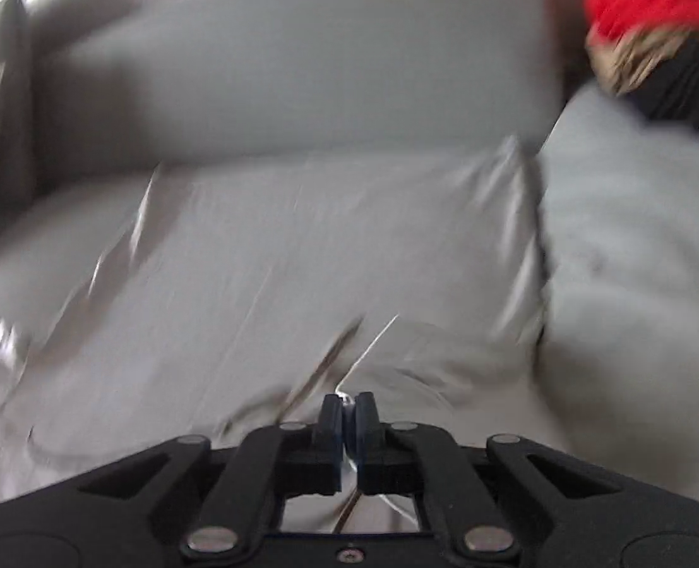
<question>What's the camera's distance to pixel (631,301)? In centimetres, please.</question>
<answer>25.0 cm.</answer>
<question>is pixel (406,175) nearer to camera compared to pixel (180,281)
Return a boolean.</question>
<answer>False</answer>
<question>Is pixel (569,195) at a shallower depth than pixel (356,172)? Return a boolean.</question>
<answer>True</answer>
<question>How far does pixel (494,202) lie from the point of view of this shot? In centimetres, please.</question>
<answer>41.5 cm.</answer>
